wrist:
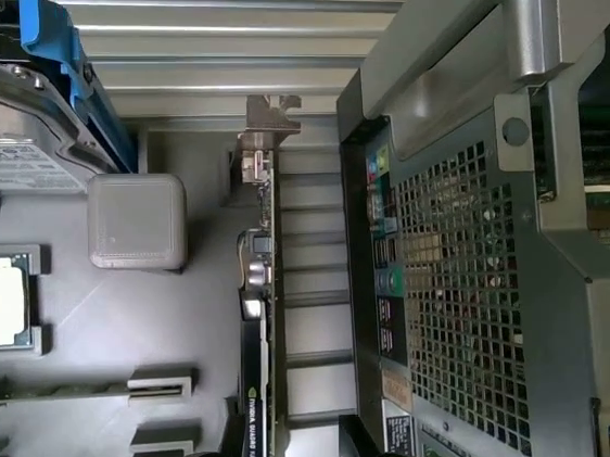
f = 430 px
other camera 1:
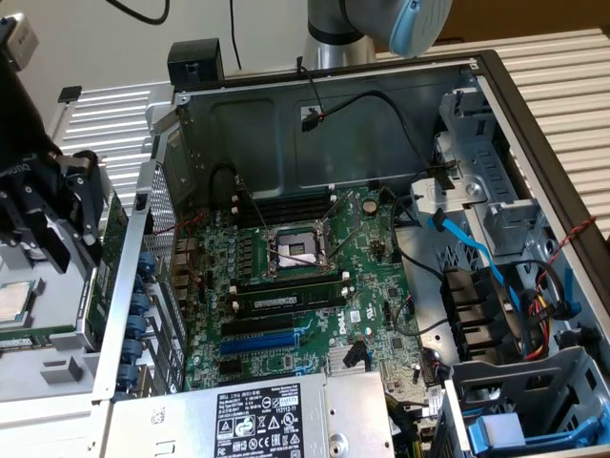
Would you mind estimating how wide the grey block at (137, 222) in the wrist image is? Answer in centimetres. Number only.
2.9

